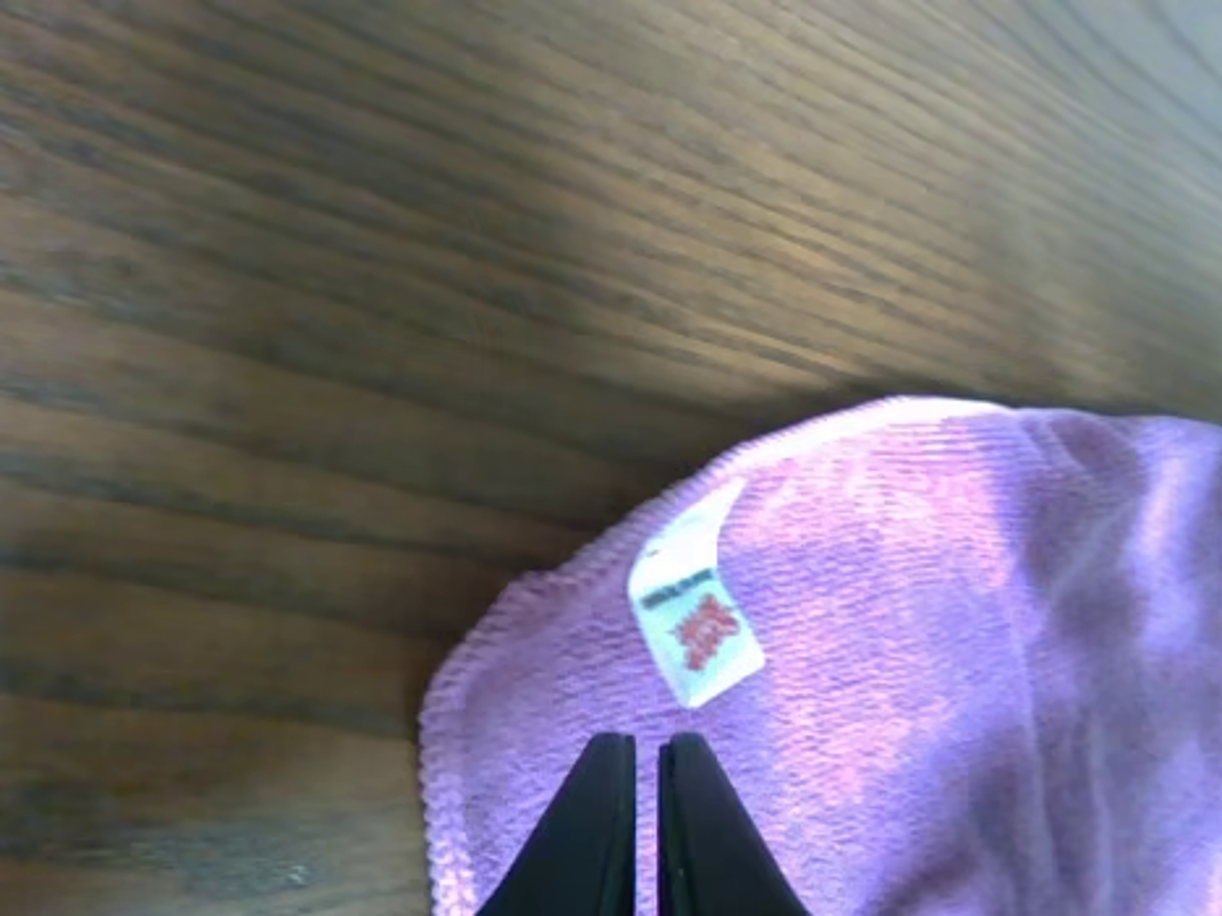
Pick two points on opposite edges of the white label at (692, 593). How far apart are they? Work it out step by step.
True size ≈ 3.2 cm
Endpoints: (683, 512), (704, 702)
Size in pixels = √((704 - 683)² + (702 - 512)²) = 191 px
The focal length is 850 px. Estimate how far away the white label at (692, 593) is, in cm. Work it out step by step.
Depth = focal length · true size / size in pixels = 850 · 3.2 / 191 = 14.2 cm
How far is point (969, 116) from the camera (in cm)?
21.2
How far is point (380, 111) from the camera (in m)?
0.128
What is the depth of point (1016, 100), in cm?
22.4
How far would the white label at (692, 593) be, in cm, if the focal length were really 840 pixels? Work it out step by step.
Depth = focal length · true size / size in pixels = 840 · 3.2 / 191 = 14.1 cm
